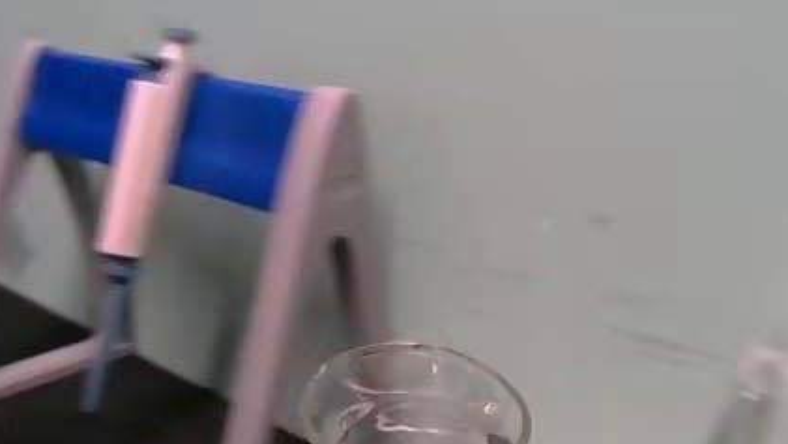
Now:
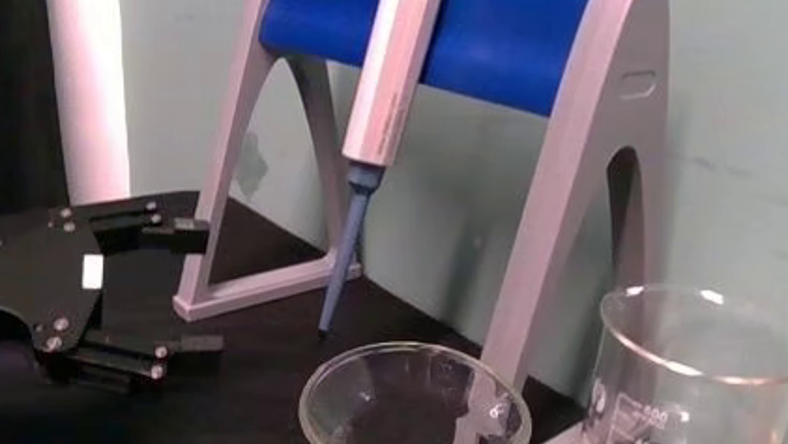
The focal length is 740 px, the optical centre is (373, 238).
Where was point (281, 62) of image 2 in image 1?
[39, 155]
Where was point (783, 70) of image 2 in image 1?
[458, 169]
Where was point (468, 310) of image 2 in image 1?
[232, 376]
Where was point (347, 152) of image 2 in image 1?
[99, 246]
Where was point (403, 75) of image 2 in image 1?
[149, 178]
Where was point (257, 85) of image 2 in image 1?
[14, 177]
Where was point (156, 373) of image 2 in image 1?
out of view
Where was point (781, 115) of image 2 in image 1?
[460, 203]
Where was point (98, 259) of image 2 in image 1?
out of view
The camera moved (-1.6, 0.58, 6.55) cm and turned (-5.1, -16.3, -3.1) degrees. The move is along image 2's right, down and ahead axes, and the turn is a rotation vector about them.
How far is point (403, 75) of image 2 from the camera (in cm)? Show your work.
Match in image 1: (149, 178)
Lens distortion: small
Without the rotation = (149, 178) rotated by (5.1, 16.3, 3.1) degrees = (370, 109)
Shift in y = 109 − 75 = 34 px
Pixels from centre = 109 − 238 = -129 px
Depth = (focal length × move down − pixels from centre × move ahead) ÷ shift = (740 × 0.58 − (-129) × 6.55) ÷ 34 = (429.2 − (-844.95)) ÷ 34 = 1274.15 ÷ 34 = 37.5 cm
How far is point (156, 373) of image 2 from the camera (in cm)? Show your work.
Match in image 1: out of view, so can't triangulate
Estimated depth ≈ 30.2 cm
